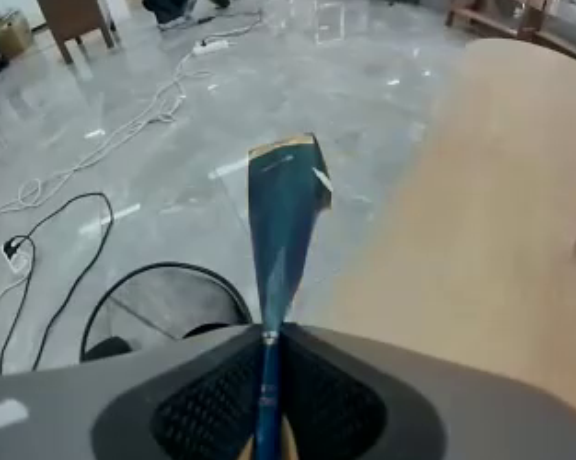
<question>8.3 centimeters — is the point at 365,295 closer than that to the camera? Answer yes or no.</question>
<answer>No</answer>
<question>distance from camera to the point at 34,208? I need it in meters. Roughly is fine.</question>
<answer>The camera is 0.81 meters from the point at 34,208.</answer>
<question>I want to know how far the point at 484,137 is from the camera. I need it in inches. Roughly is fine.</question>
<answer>Maybe 9 inches.</answer>
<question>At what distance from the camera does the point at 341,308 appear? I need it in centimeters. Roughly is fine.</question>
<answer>About 15 centimeters from the camera.</answer>
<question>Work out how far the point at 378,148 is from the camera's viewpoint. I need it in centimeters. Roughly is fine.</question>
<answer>Roughly 87 centimeters.</answer>
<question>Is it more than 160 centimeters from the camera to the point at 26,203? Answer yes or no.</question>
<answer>No</answer>
